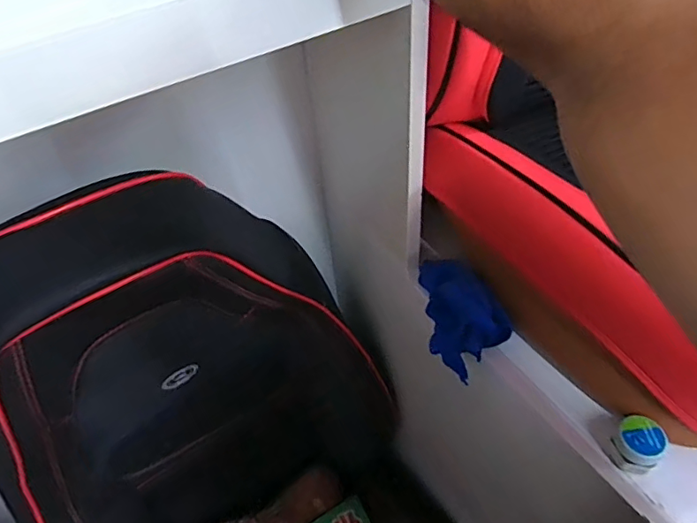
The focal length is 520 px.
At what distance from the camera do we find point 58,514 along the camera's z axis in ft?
1.991

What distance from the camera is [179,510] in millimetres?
761

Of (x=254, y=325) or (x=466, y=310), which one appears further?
(x=254, y=325)

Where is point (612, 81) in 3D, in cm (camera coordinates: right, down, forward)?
(11.3, -7.7, 22.1)

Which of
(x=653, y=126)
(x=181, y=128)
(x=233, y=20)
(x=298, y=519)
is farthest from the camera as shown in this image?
(x=298, y=519)

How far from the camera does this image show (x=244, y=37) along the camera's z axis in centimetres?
35.1

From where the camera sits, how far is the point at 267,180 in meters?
0.678

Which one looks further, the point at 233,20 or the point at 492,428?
the point at 492,428

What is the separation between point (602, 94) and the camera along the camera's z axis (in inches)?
8.90

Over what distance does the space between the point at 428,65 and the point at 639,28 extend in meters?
0.252

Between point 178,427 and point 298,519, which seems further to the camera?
point 298,519

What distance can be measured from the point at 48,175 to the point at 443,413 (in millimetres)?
580

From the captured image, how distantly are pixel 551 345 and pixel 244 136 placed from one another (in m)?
0.420

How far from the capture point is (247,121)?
62.6 cm

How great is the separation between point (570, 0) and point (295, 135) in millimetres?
488

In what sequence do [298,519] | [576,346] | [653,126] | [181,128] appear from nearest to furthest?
1. [653,126]
2. [576,346]
3. [181,128]
4. [298,519]

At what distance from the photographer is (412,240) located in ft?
1.960

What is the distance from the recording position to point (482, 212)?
0.513 meters

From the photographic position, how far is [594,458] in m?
0.467

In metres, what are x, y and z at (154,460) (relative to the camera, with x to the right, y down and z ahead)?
(-0.260, 0.267, 0.700)

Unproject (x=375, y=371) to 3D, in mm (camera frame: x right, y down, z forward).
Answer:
(40, 167, 791)

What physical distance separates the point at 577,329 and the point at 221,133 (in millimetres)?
436

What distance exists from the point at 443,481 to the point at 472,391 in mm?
325
